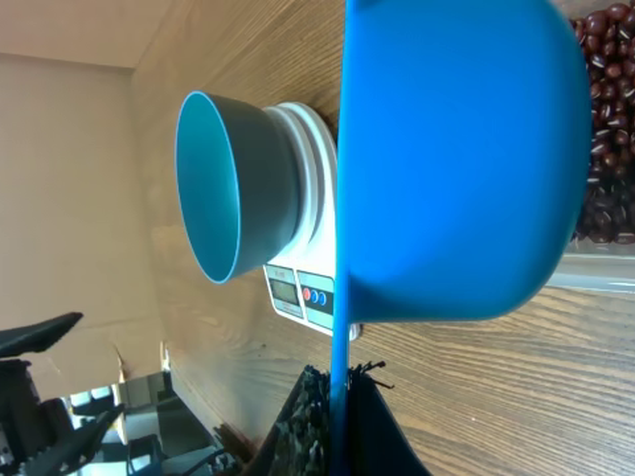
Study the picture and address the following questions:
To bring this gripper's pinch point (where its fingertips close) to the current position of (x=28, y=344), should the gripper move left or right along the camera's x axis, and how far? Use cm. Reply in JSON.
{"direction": "left", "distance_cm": 27.4}

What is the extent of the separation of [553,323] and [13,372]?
448mm

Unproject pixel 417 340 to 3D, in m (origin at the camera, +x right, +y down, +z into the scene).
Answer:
(0.077, 0.078, 0.324)

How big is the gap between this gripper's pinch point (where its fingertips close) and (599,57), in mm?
166

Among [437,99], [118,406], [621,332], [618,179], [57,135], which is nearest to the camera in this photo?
[437,99]

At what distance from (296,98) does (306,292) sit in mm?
193

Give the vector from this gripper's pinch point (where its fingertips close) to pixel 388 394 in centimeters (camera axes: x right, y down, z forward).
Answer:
(5.5, 10.0, 26.9)

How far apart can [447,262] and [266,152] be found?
267mm

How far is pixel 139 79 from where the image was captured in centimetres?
101.4

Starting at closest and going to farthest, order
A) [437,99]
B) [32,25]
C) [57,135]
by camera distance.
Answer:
1. [437,99]
2. [32,25]
3. [57,135]

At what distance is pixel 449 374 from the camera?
0.984 ft

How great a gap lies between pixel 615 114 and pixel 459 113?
12.6 centimetres

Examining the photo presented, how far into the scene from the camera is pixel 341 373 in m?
0.078

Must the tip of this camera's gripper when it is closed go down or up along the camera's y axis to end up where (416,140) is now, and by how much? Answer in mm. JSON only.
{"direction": "up", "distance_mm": 53}

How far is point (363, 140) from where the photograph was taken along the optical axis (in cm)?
8.3

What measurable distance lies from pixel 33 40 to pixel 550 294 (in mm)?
920

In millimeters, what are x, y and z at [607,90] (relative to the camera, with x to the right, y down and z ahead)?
(117, -60, 164)

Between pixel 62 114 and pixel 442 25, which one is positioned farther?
pixel 62 114

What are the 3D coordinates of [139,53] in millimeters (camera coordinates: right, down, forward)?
(-356, -372, 883)

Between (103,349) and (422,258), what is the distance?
118.4 cm

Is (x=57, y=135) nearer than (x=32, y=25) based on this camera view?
No

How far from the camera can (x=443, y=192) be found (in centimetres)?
8.3

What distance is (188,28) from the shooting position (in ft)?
2.244

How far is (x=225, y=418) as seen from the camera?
0.772 meters

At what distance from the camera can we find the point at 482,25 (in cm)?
8.3

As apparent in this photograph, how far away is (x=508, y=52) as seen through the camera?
8.2 cm

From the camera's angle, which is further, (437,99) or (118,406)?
(118,406)
